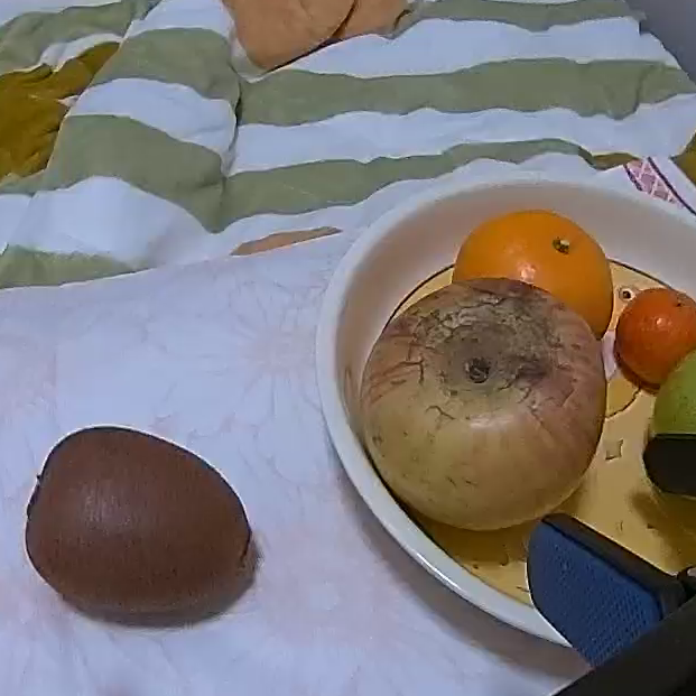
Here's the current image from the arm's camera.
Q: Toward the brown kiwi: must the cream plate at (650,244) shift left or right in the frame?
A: left
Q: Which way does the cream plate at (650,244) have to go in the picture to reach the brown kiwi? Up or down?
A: down
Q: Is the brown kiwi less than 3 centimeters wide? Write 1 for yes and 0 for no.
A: 0
